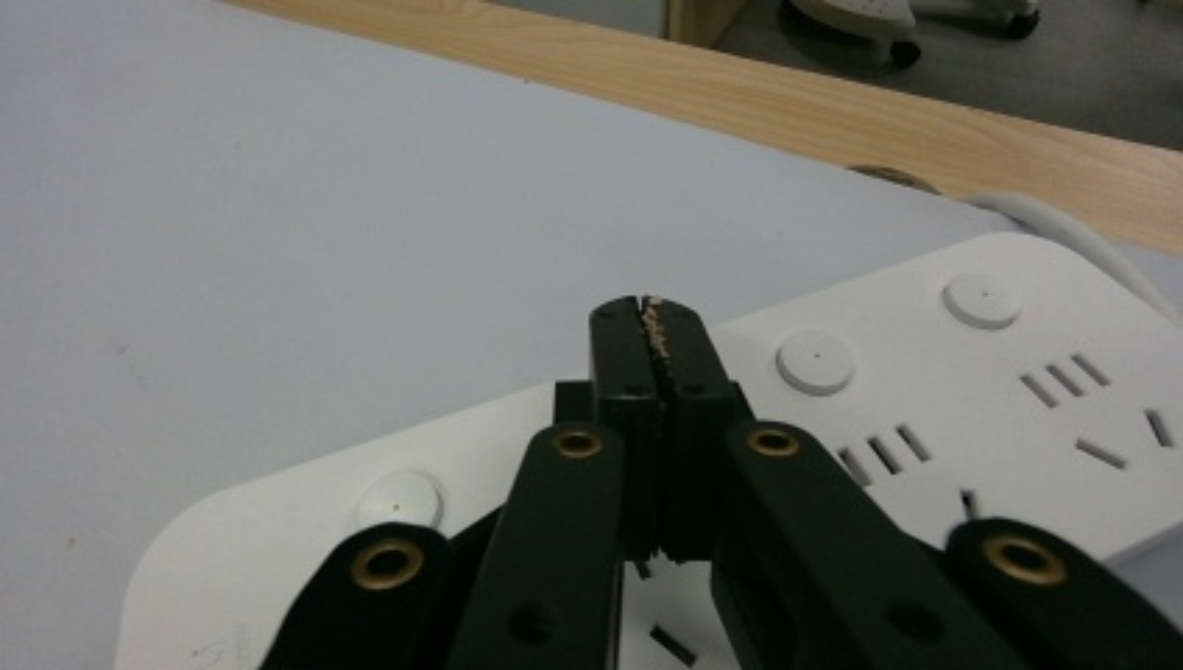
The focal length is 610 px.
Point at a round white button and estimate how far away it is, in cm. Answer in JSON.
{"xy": [816, 361], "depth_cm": 12.0}
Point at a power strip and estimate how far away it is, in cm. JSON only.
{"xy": [975, 369], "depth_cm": 11.9}
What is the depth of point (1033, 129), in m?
0.26
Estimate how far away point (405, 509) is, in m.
0.10
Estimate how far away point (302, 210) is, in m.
0.21
